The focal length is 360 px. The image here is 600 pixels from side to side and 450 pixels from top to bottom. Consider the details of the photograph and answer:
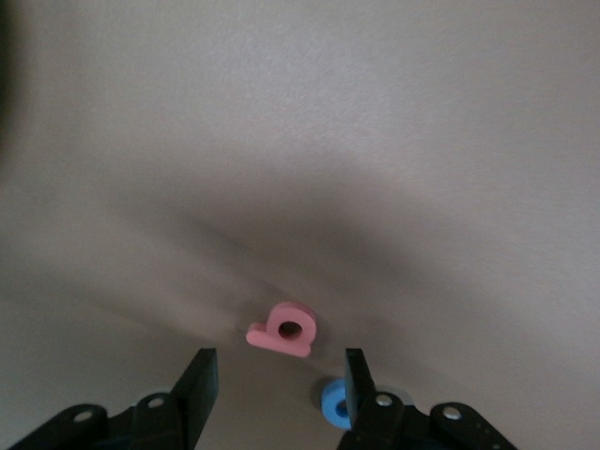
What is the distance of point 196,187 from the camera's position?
171 millimetres

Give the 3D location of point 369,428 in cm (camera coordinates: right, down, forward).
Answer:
(1.8, 5.3, 9.6)

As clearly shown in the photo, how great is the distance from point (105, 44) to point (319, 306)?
6.09 inches

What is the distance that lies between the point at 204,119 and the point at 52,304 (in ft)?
0.405

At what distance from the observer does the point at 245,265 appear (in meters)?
0.180

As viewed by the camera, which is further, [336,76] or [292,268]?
[292,268]

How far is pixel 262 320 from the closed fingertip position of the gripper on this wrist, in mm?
29

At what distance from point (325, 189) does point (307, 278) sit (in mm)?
45

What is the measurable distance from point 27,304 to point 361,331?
0.564 feet

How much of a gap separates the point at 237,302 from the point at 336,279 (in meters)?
0.051

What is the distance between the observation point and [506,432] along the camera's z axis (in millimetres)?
200

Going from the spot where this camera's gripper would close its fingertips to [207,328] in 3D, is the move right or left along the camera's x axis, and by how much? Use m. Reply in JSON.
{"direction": "left", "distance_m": 0.039}

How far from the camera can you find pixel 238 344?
0.189m

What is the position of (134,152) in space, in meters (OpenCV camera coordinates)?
(-0.078, -0.036, 0.168)

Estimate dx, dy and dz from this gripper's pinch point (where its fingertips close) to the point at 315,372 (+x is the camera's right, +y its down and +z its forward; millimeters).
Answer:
(17, 14, 28)

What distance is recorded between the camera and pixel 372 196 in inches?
6.76

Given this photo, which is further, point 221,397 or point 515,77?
point 221,397

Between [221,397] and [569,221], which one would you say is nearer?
[569,221]

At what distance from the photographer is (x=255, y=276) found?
0.181 meters

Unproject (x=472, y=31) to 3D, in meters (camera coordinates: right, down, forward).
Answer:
(0.073, -0.085, 0.155)

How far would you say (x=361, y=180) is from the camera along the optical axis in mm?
170

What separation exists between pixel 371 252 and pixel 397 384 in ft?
0.248

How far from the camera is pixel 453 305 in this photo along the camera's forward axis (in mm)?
184

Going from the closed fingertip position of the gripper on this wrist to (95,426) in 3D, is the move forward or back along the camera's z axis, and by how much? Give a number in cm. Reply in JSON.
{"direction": "back", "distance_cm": 6.2}

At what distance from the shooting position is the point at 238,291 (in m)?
0.182
